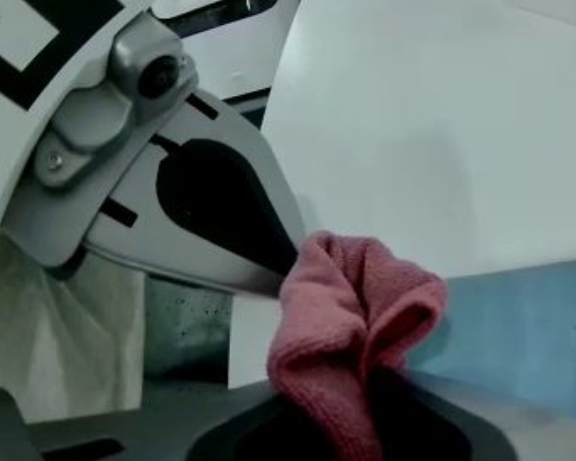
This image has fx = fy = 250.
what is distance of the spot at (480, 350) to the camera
10.0 centimetres
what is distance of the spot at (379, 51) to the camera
23.7 centimetres
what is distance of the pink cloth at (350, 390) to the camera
7.6 centimetres
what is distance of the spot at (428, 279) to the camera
9.1 centimetres
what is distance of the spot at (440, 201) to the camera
14.7 centimetres
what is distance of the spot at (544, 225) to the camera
11.7 centimetres
